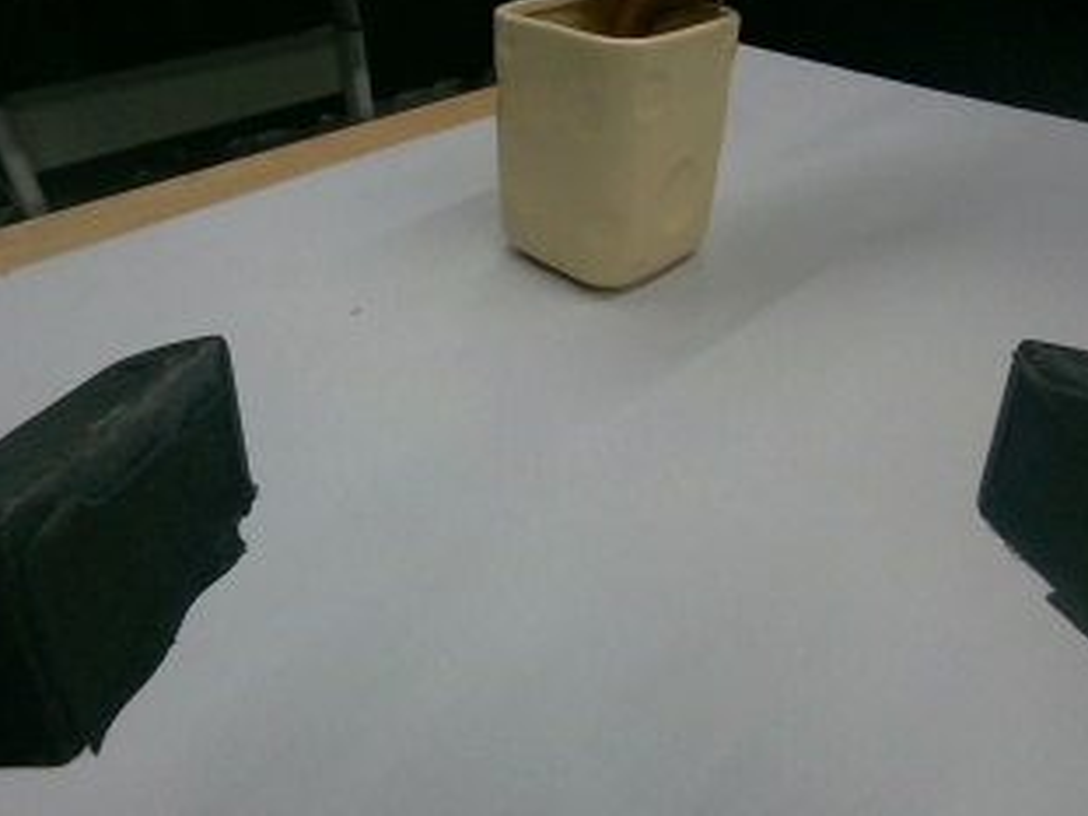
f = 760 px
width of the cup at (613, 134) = 99 millimetres
